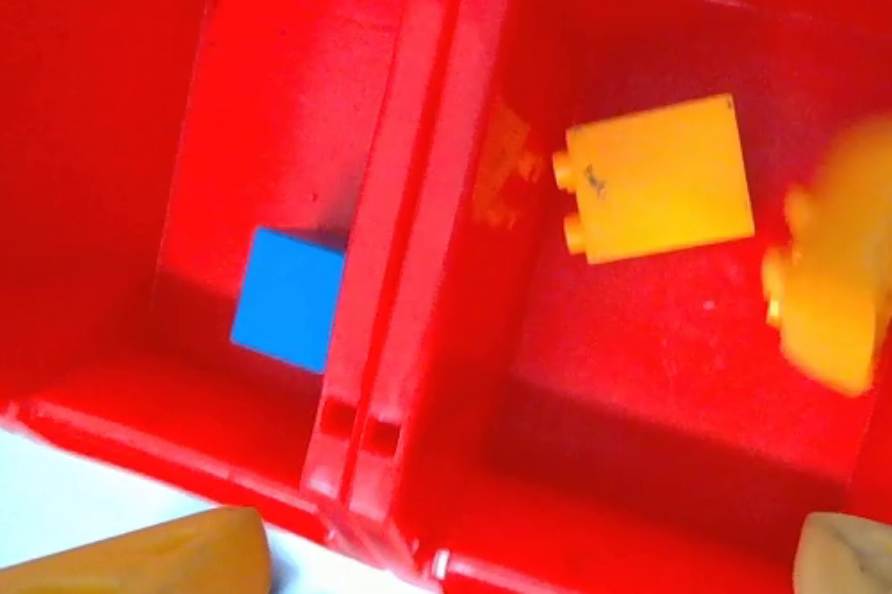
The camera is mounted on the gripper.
**With the blue lego near (x=288, y=302) as the goal, is the required motion of the yellow-orange lego near (x=657, y=177) to the left or to the right in the image?**
Left

**Is the yellow-orange lego near (x=657, y=177) narrow enough for the fingers, given they open to 83 millimeters? (yes/no)**
Yes

**The yellow-orange lego near (x=657, y=177) won't move. To reach it, does the blue lego near (x=288, y=302) go up or down in the image?**
Up

